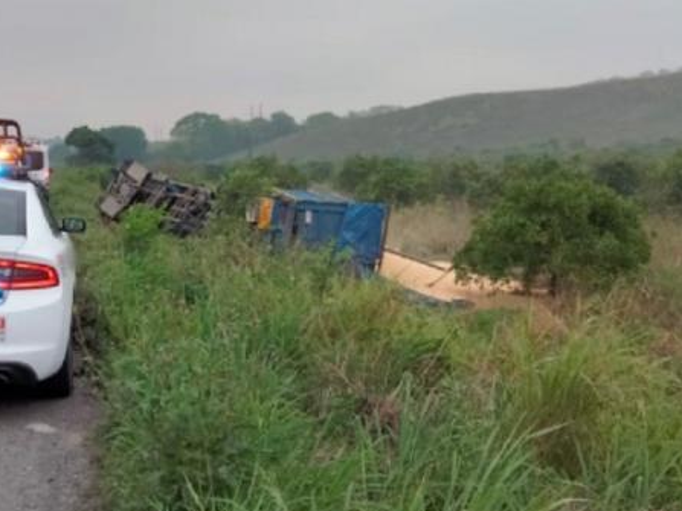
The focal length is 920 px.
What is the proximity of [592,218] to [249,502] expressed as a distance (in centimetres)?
1379

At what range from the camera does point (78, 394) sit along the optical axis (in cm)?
625

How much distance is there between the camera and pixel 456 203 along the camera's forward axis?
112 feet

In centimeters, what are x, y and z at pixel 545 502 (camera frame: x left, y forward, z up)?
(-77, 366, -94)

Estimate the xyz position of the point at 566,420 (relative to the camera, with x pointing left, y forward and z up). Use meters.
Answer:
(-1.14, 4.88, -0.83)

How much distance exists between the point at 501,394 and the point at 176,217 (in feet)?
46.9

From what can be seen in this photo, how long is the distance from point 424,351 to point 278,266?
3.01 m

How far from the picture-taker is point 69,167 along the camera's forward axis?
68.2 metres

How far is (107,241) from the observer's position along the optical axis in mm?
13117

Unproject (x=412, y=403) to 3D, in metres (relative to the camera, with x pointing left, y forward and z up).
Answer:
(-0.37, 4.96, -0.77)

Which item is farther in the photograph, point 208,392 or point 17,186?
point 17,186

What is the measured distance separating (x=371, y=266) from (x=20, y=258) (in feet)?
37.5

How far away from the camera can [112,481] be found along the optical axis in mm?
4360

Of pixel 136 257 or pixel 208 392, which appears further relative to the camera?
pixel 136 257

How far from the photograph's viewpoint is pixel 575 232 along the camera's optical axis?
53.1 feet

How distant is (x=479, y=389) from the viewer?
5172 mm

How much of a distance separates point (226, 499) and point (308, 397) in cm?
190

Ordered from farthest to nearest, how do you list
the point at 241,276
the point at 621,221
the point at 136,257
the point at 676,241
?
the point at 676,241
the point at 621,221
the point at 136,257
the point at 241,276

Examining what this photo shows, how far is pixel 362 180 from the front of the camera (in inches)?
1716

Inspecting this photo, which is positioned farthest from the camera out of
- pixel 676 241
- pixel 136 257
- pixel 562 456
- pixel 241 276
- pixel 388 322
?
pixel 676 241

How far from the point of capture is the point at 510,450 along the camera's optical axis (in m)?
3.98

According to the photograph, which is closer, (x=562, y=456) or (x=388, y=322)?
(x=562, y=456)

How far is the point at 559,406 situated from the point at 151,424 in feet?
7.03
